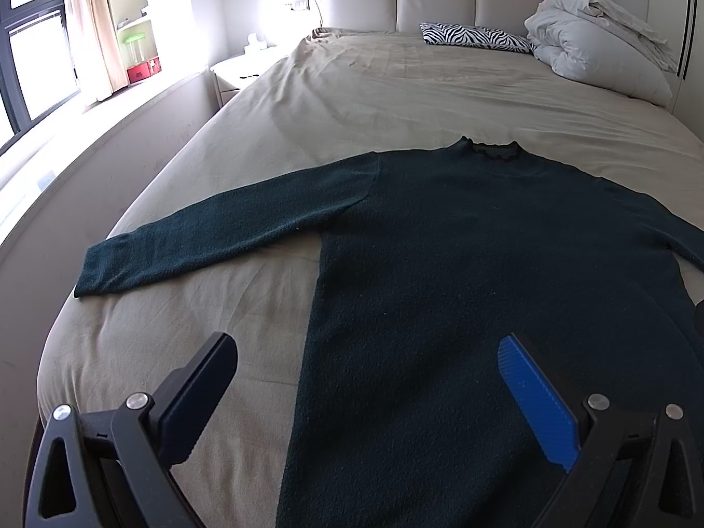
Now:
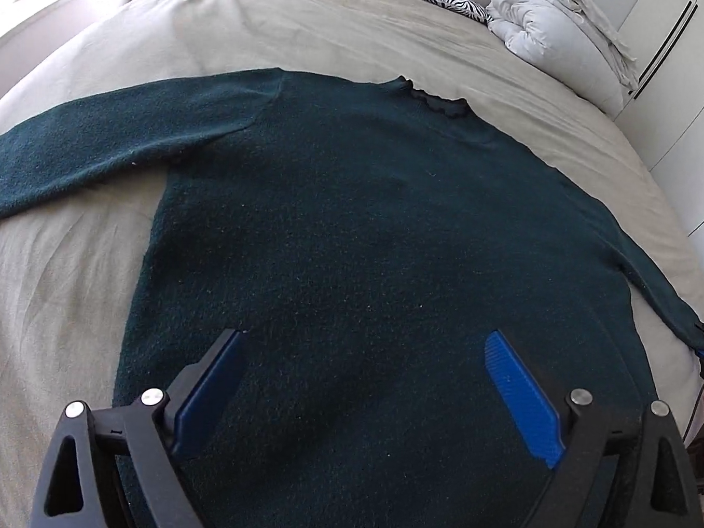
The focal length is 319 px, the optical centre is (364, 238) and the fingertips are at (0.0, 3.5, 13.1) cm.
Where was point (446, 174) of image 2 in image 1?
[507, 206]
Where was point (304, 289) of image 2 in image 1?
[418, 289]
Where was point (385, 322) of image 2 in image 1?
[471, 304]
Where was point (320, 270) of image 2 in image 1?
[427, 278]
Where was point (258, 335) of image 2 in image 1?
[394, 315]
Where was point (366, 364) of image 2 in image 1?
[460, 329]
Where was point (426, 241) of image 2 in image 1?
[494, 254]
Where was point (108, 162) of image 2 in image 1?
[277, 229]
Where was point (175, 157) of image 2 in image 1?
[324, 223]
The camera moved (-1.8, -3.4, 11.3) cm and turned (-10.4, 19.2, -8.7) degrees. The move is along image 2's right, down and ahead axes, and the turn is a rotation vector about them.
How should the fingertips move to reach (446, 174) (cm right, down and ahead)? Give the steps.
Same point in image 1: (507, 206)
Lens distortion: too large to triangulate
Depth ≈ 27.9 cm
Right of the camera ≈ 7.4 cm
Down from the camera ≈ -5.8 cm
Offset = (right, down, depth) − fingertips = (7.4, -5.8, 27.9) − (0.0, 3.5, 13.1) = (7.4, -9.3, 14.8) cm
Between the fingers? no
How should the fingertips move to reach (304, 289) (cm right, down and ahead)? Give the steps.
Same point in image 1: (418, 289)
Lens distortion: small
Corrected for the turn = (418, 289) rotated by (10.4, -19.2, 8.7) degrees = (306, 230)
Shift in y = 230 − 289 = -59 px
Pixels from centre = 230 − 238 = -8 px
Depth = (focal length × move down − pixels from centre × move ahead) ÷ shift = (319 × (-3.4) − (-8) × 11.3) ÷ (-59) = (-1084.6 − (-90.4)) ÷ (-59) = -994.2 ÷ (-59) = 16.9 cm
Right of the camera = (x − centre x) × depth ÷ focal length = (304 − 364) × 16.9 ÷ 319 = -3.2 cm
Down from the camera = (y − centre y) × depth ÷ focal length = (289 − 238) × 16.9 ÷ 319 = 2.7 cm
Offset = (right, down, depth) − fingertips = (-3.2, 2.7, 16.9) − (0.0, 3.5, 13.1) = (-3.2, -0.8, 3.8) cm
Between the fingers? no
